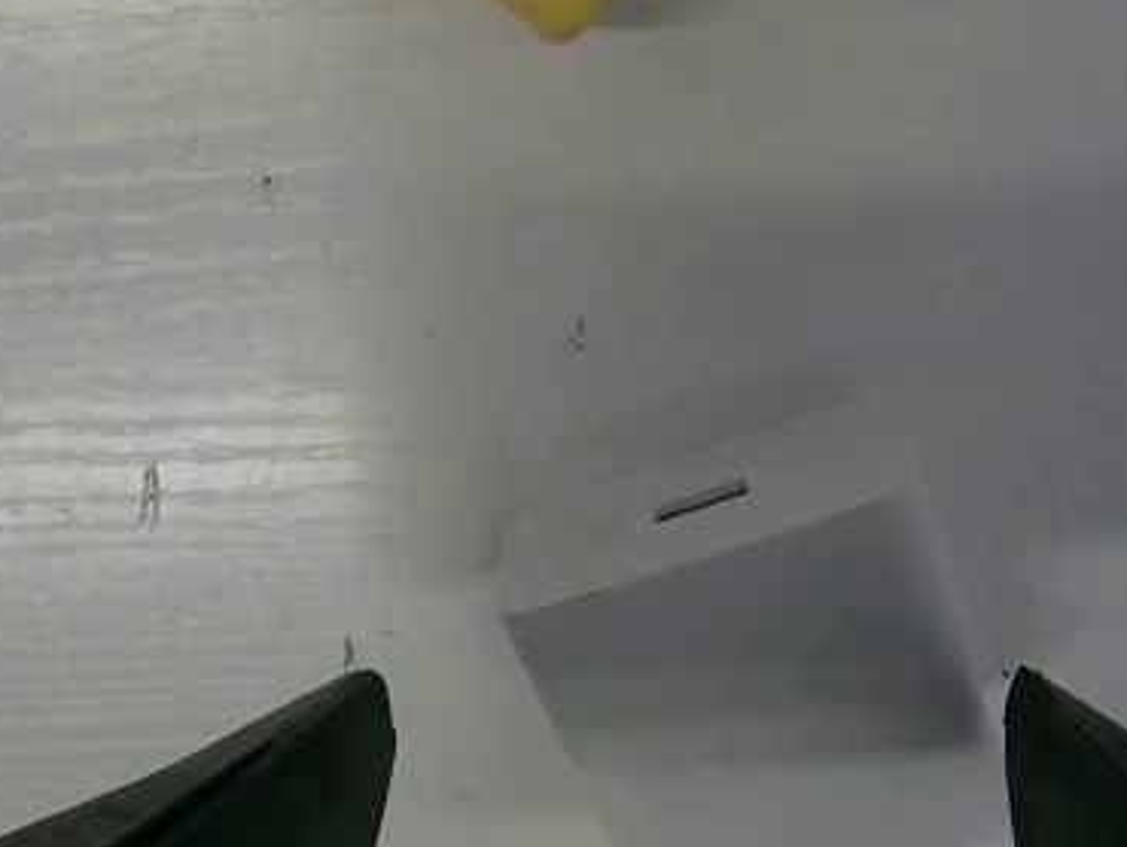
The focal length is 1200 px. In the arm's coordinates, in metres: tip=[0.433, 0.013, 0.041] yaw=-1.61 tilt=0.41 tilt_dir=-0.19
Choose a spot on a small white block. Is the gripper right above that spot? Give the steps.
Small white block: at (741, 638)
Spot straight below the gripper: (691, 700)
Offset right in the picture ≈ 0.006 m
Offset up in the picture ≈ 0.012 m
Picture right, in the arm's axes = (cos(yaw), sin(yaw)) = (cos(-1.61), sin(-1.61)) = (-0.039, -0.999)
Picture up, in the arm's axes = (-sin(yaw), cos(yaw)) = (0.999, -0.039)
Move = offset right · picture right + offset up · picture up = 0.006 · (-0.039, -0.999) + 0.012 · (0.999, -0.039) = (0.012, -0.006) m
New position = tip + move = (0.433, 0.013) + (0.012, -0.006) = (0.445, 0.007) m
Length of the move = √(0.012² + (-0.006)²) = 0.013 m
Lined up (within 0.02 m)? 0.013 < 0.02, so yes
